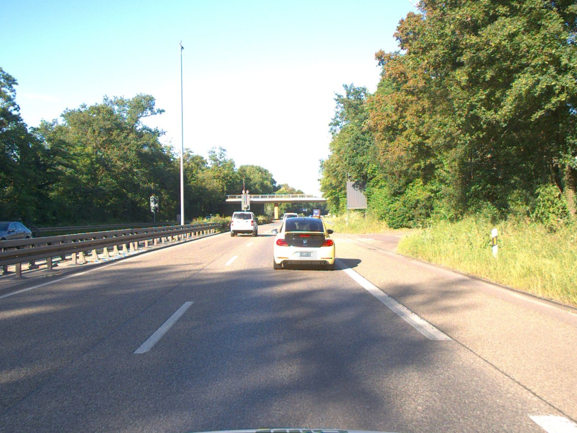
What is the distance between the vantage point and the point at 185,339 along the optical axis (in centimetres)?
734

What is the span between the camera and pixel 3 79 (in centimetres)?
5028

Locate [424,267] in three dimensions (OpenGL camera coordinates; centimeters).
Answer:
(422, -151, -1828)

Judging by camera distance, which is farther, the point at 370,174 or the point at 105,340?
the point at 370,174

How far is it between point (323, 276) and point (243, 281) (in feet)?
7.76

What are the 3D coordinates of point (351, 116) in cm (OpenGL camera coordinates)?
(660, 992, -6082)

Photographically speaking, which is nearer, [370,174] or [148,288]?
[148,288]

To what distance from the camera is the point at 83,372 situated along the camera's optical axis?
5749 mm

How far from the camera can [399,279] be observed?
48.2 ft

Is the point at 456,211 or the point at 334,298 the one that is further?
the point at 456,211

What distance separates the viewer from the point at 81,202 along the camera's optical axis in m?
65.9

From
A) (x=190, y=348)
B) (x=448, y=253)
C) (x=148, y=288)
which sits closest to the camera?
(x=190, y=348)

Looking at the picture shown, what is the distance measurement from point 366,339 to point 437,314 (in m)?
2.42

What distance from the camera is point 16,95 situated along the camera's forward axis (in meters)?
50.5

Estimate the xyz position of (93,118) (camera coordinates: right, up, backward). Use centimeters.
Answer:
(-2595, 1240, -7677)

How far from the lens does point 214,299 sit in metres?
10.9

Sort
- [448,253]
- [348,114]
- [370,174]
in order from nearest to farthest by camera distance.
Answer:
[448,253], [370,174], [348,114]

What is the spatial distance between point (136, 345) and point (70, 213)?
60.2 meters

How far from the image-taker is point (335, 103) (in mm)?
62495

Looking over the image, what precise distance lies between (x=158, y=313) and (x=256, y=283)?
4.58m

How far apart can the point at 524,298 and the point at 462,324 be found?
3.63 m

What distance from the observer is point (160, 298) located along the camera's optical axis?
35.8 feet

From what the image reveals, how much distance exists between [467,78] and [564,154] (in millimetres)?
3731
